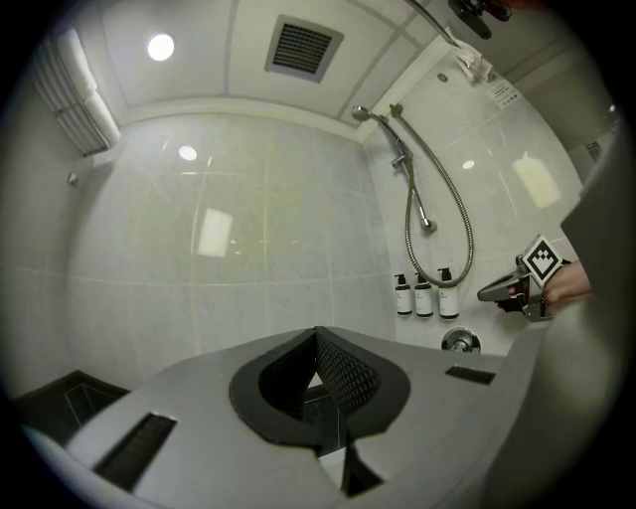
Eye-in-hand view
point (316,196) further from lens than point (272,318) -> Yes.
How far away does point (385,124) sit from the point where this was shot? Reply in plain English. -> The camera is 49.1 cm from point (385,124).
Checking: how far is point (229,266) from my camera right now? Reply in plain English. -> I'd say 42.9 cm.
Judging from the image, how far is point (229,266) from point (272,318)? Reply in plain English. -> Just about 21.3 cm.
